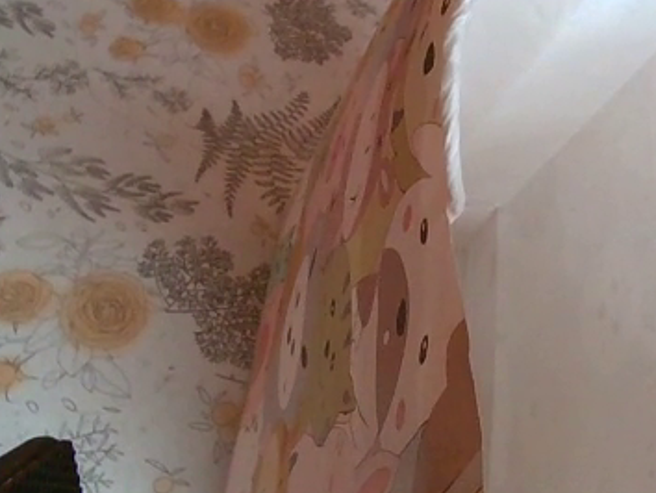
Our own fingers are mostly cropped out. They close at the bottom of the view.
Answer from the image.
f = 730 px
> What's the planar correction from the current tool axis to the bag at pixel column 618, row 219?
3.5 inches right, 2.0 inches down.
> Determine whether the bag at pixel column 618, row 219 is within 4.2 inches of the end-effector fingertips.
No.
